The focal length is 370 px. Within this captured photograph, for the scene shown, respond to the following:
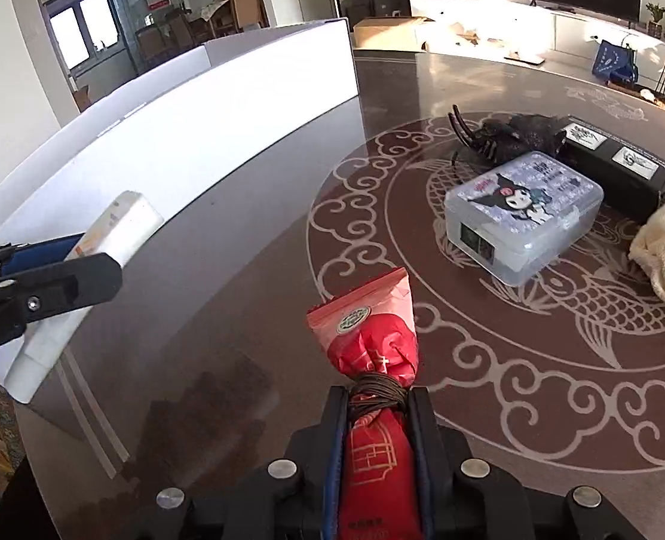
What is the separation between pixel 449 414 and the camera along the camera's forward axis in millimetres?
145

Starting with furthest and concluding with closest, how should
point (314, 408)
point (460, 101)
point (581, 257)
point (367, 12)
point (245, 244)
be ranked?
point (367, 12) → point (460, 101) → point (245, 244) → point (581, 257) → point (314, 408)

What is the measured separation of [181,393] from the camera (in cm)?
18.4

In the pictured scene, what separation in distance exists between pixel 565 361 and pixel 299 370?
132mm

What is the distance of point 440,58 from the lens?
0.513m

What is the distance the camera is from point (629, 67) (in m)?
1.432

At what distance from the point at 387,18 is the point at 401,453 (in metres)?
3.285

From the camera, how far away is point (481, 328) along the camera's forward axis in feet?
0.561

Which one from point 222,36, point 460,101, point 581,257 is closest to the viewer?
point 581,257

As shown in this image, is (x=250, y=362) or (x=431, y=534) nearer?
(x=431, y=534)

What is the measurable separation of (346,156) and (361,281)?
5.99 inches

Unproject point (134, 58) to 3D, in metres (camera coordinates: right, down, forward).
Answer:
(-2.834, -3.006, 4.013)

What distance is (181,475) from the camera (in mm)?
150

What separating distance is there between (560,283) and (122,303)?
0.298 m

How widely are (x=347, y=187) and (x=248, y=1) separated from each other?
4.346m

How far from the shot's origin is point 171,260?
27.1 centimetres

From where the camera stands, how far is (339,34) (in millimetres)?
355

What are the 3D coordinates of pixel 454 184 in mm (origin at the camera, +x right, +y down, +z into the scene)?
(88, -64, 258)

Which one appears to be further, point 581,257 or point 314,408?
point 581,257

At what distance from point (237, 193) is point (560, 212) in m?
0.253

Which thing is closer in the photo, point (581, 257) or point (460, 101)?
point (581, 257)

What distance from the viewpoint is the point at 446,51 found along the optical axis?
2.264 m

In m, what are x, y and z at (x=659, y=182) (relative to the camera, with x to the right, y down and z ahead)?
(0.218, -0.068, 0.173)
